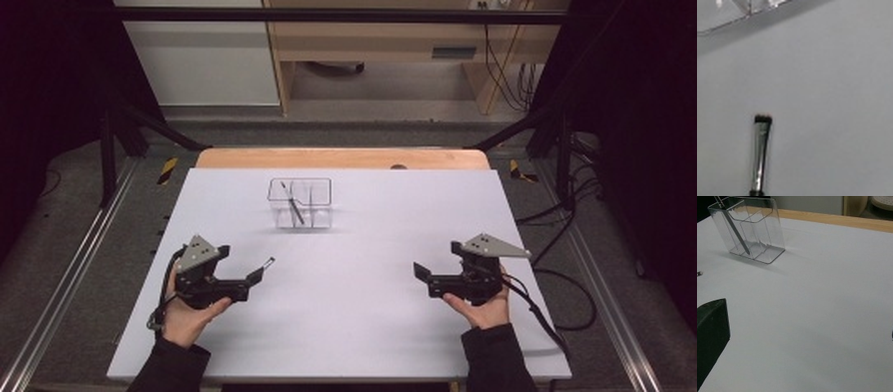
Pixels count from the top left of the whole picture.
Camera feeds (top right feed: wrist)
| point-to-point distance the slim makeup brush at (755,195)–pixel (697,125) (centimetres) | 5.4 |
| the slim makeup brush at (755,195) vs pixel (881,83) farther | pixel (881,83) |
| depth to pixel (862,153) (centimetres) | 21.3 |
